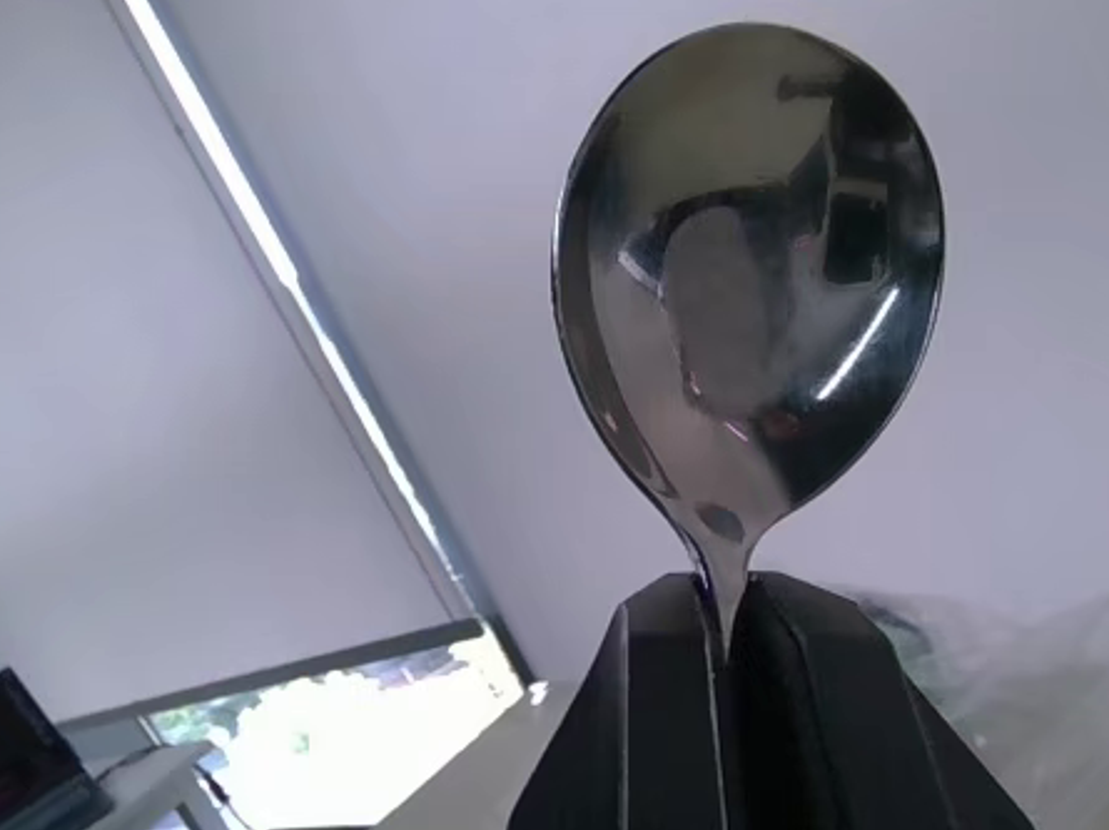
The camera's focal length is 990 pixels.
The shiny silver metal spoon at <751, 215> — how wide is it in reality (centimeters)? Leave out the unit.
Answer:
4.2
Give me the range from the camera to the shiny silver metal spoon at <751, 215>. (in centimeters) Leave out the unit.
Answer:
10.5
